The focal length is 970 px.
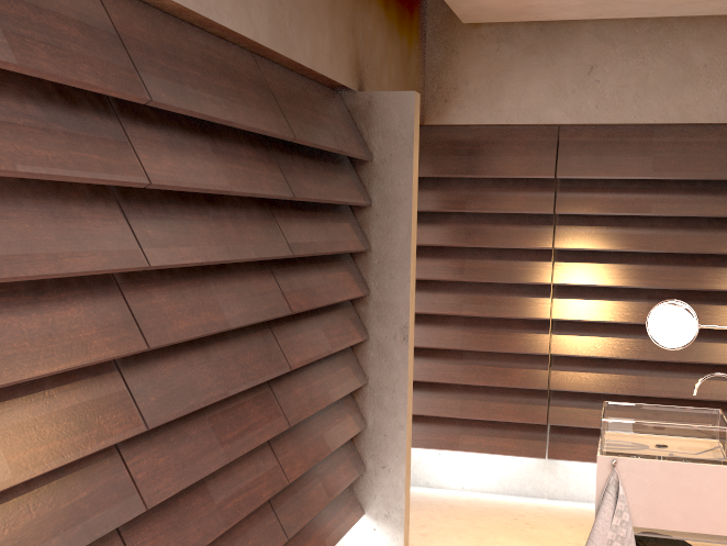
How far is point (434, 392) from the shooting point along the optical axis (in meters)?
5.47

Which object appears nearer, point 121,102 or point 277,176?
point 121,102

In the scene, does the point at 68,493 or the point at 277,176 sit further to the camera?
the point at 277,176

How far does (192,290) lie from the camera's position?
261 centimetres

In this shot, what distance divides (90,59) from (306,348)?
1610 mm

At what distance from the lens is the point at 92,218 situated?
2.11 m

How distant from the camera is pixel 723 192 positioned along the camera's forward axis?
16.4 ft

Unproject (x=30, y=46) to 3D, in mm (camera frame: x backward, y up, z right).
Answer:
(-1815, 421, -621)

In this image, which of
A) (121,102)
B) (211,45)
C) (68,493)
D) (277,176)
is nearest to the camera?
(68,493)

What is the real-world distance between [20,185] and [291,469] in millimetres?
1666

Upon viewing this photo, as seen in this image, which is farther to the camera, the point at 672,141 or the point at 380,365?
the point at 672,141

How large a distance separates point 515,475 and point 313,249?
262cm

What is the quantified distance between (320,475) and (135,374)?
153 cm

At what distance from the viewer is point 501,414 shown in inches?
210

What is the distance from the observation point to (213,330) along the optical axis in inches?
102

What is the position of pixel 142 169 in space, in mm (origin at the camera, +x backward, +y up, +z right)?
(-2226, 236, -506)

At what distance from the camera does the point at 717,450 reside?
10.4 feet

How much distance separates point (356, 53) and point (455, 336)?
6.23 feet

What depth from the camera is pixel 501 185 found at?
5331 mm

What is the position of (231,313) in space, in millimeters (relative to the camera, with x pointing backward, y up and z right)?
(-2755, -115, -374)

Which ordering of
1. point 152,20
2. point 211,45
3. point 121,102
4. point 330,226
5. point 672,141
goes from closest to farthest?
point 121,102, point 152,20, point 211,45, point 330,226, point 672,141

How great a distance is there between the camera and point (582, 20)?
17.0ft

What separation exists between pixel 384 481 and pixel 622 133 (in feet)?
7.64
